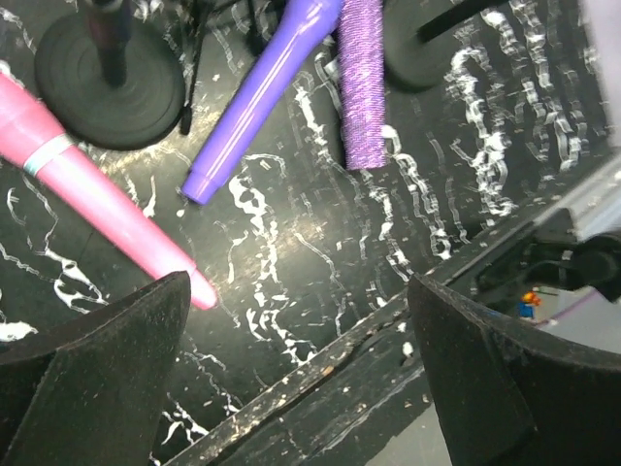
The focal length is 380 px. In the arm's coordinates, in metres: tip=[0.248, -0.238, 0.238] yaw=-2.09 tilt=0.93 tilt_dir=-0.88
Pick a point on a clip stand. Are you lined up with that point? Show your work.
Clip stand: pixel (113, 87)
Spot straight below the gripper: (197, 250)
Gap right in the picture: about -0.070 m
Gap up in the picture: about 0.128 m
Picture right, in the arm's axes = (cos(yaw), sin(yaw)) = (cos(-2.09), sin(-2.09)) = (-0.496, -0.868)
Picture up, in the arm's axes = (-sin(yaw), cos(yaw)) = (0.868, -0.496)
Move = gap right * picture right + gap up * picture up = -0.070 * (-0.496, -0.868) + 0.128 * (0.868, -0.496) = (0.146, -0.003) m
Target = tip + move = (0.248, -0.238) + (0.146, -0.003) = (0.394, -0.241) m
Length of the move = sqrt(0.146^2 + (-0.003)^2) = 0.146 m
Lined up (within 0.02 m)? 0.146 >= 0.02, so no
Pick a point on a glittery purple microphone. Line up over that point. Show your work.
Glittery purple microphone: pixel (361, 44)
Spot straight below the gripper: (197, 250)
Gap right in the picture: about 0.142 m
Gap up in the picture: about 0.195 m
Picture right, in the arm's axes = (cos(yaw), sin(yaw)) = (cos(-2.09), sin(-2.09)) = (-0.496, -0.868)
Picture up, in the arm's axes = (-sin(yaw), cos(yaw)) = (0.868, -0.496)
Move = gap right * picture right + gap up * picture up = 0.142 * (-0.496, -0.868) + 0.195 * (0.868, -0.496) = (0.099, -0.220) m
Target = tip + move = (0.248, -0.238) + (0.099, -0.220) = (0.347, -0.458) m
Length of the move = sqrt(0.099^2 + (-0.220)^2) = 0.241 m
Lined up before the move (within 0.02 m)? 0.241 >= 0.02, so no
